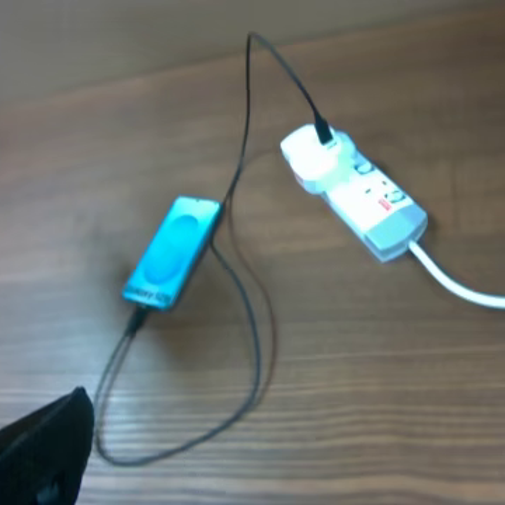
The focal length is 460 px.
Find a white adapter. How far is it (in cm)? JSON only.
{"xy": [386, 218], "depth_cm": 46.2}
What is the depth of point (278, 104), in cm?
63.8
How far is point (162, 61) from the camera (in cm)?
74.5
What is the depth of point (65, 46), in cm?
72.4
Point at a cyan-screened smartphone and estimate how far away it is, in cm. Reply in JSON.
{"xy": [157, 281], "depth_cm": 50.6}
